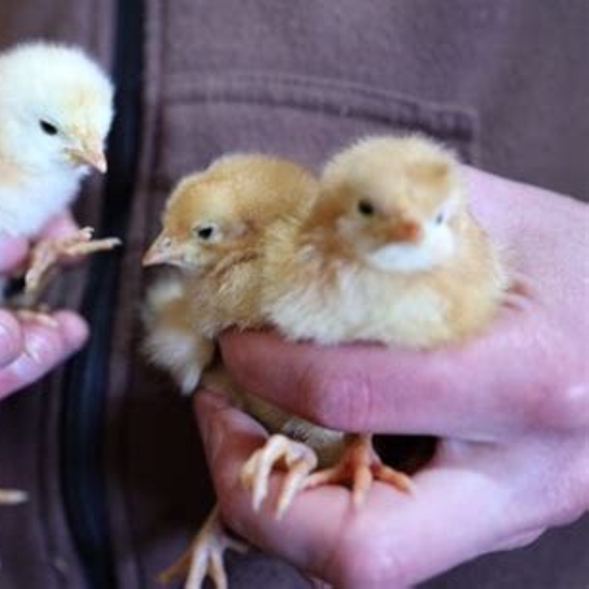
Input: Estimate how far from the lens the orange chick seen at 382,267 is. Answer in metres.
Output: Close to 0.337 m.
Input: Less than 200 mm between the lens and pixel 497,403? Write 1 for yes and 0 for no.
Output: 0
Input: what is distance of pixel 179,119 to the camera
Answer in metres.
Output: Roughly 0.419 m from the viewpoint.
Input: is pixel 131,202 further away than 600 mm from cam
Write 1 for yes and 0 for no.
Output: 0
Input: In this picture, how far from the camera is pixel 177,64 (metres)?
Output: Close to 0.423 m.
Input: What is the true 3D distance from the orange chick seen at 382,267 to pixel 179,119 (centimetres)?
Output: Around 10.3 cm, point to point.
